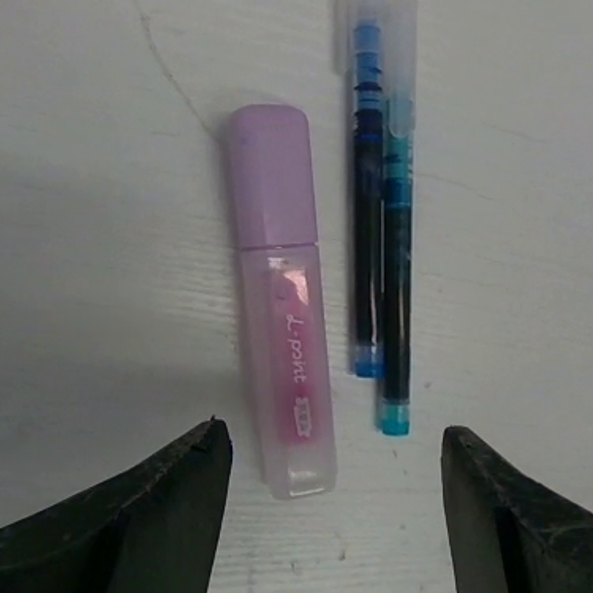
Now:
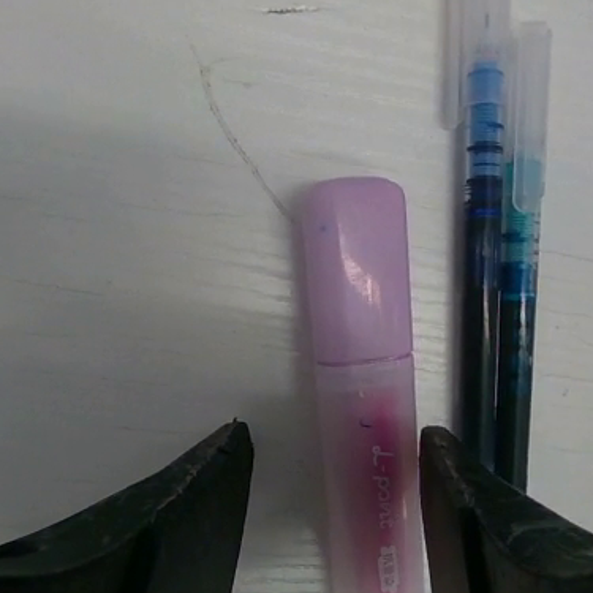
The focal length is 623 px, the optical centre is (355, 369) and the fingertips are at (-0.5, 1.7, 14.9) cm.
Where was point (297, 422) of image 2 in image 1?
[225, 304]
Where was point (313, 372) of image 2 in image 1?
[238, 257]
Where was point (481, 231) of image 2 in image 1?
[367, 153]
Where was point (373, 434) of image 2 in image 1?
[287, 304]
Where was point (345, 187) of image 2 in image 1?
[260, 111]
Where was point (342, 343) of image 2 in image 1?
[261, 233]
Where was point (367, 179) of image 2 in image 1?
[277, 106]
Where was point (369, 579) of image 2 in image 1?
[287, 427]
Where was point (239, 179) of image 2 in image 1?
[174, 105]
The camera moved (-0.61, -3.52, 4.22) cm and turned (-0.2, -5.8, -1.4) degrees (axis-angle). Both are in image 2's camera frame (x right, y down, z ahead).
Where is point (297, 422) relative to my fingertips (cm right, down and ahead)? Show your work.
Same point in image 1: (225, 304)
Lens distortion: small
Without the rotation = (225, 304) rotated by (0.2, 5.8, 1.4) degrees = (291, 300)
Parallax in y = 300 - 422 = -122 px
Pixels from centre = 300 - 369 = -69 px
Depth = (focal length * move down - pixels from centre * move ahead) / parallax = (623 * (-3.52) - (-69) * 4.22) / (-122) = (-2192.96 - (-291.18)) / (-122) = -1901.78 / (-122) = 15.6 cm
Right of the camera = (x - centre x) * depth / focal length = (297 - 355) * 15.6 / 623 = -1.5 cm
Down from the camera = (y - centre y) * depth / focal length = (422 - 369) * 15.6 / 623 = 1.3 cm
From the fingertips = (right, down, depth) - fingertips = (-1.5, 1.3, 15.6) - (-0.5, 1.7, 14.9) = (-1.0, -0.4, 0.7) cm
Is that point where the fingertips would close? maybe
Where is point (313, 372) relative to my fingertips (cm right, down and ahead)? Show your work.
Same point in image 1: (238, 257)
Lens distortion: small
Without the rotation = (238, 257) rotated by (0.2, 5.8, 1.4) degrees = (305, 254)
Parallax in y = 254 - 372 = -118 px
Pixels from centre = 254 - 369 = -115 px
Depth = (focal length * move down - pixels from centre * move ahead) / parallax = (623 * (-3.52) - (-115) * 4.22) / (-118) = (-2192.96 - (-485.3)) / (-118) = -1707.66 / (-118) = 14.5 cm
Right of the camera = (x - centre x) * depth / focal length = (313 - 355) * 14.5 / 623 = -1.0 cm
Down from the camera = (y - centre y) * depth / focal length = (372 - 369) * 14.5 / 623 = 0.1 cm
From the fingertips = (right, down, depth) - fingertips = (-1.0, 0.1, 14.5) - (-0.5, 1.7, 14.9) = (-0.5, -1.6, -0.4) cm
Is that point where the fingertips would close? maybe
